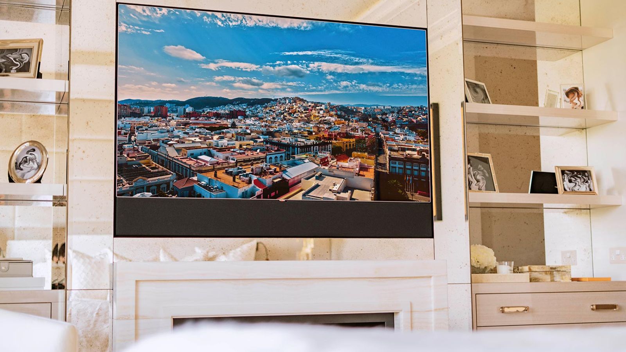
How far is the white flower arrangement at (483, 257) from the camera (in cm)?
325.4
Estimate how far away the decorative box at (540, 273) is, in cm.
333.6
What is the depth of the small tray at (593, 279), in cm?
331.4
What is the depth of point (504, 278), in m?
3.158
